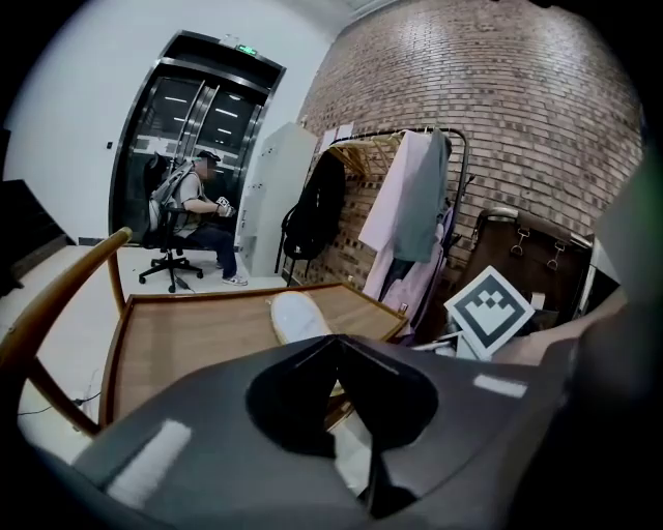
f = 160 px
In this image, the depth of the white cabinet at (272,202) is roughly 158 centimeters.
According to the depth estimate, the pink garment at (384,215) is 52 centimeters from the camera.
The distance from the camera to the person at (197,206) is 98 centimeters.
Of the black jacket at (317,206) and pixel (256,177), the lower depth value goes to the black jacket at (317,206).
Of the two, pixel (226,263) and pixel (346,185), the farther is pixel (226,263).
